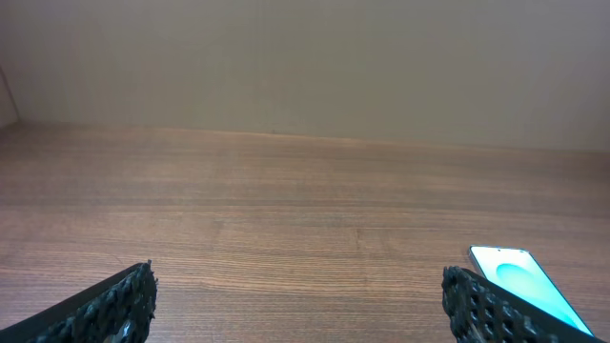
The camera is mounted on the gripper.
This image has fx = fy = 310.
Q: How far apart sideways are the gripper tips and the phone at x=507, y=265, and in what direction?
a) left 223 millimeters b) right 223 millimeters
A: b
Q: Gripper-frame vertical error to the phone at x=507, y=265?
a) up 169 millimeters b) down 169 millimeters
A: b
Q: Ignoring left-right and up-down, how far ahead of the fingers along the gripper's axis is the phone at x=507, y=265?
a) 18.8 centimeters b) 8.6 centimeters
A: a
